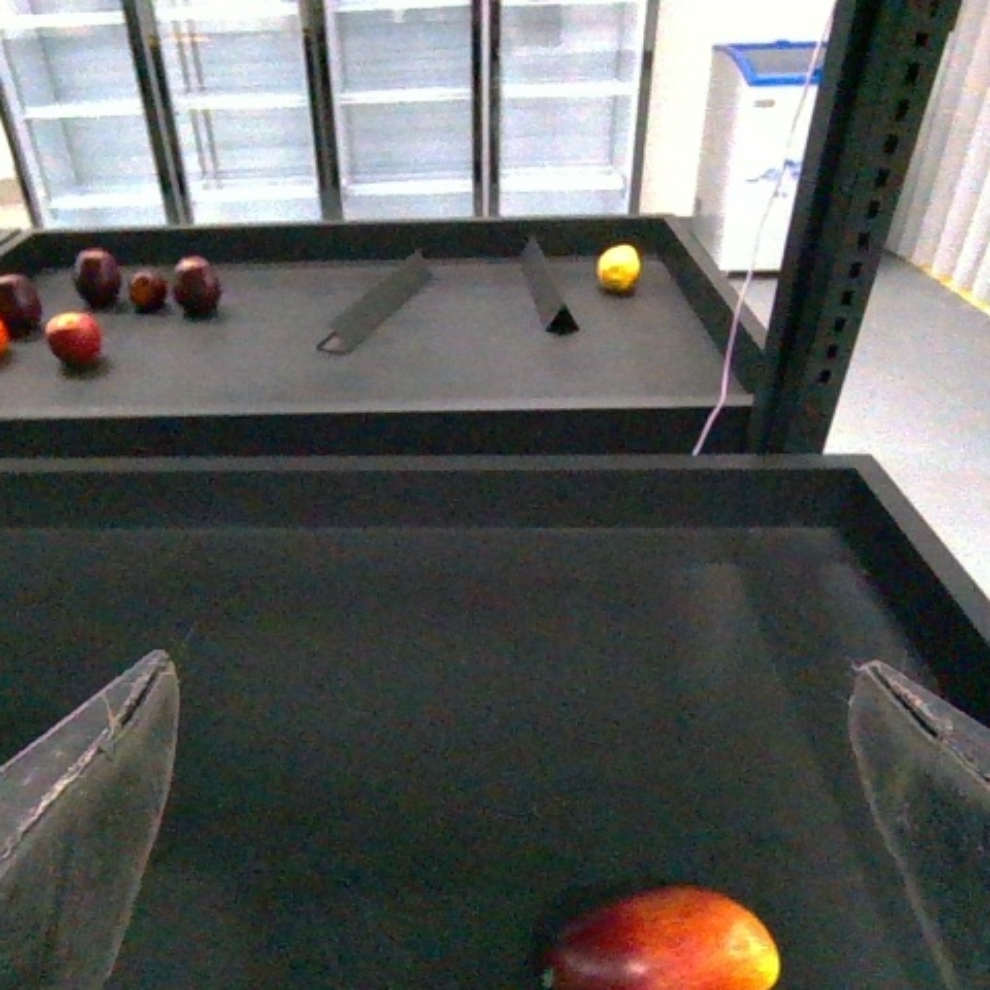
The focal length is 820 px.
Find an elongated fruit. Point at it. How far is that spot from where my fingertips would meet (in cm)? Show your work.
Where the fingertips would meet: pixel (510, 689), depth ≈ 10.0 cm
Elongated fruit: pixel (663, 943), depth ≈ 41.8 cm
Forward = object depth − fingertip depth = 41.8 − 10.0 = 31.8 cm
Right of the fingertips ≈ 10.3 cm
Down from the fingertips ≈ 20.3 cm
Straight-line distance = √(forward² + right² + down²) = √(31.8² + 10.3² + 20.3²) = 39.1 cm
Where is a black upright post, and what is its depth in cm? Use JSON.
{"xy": [838, 229], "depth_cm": 66.3}
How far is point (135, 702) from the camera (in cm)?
8.6
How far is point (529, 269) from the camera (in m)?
1.368
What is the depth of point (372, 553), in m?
0.773
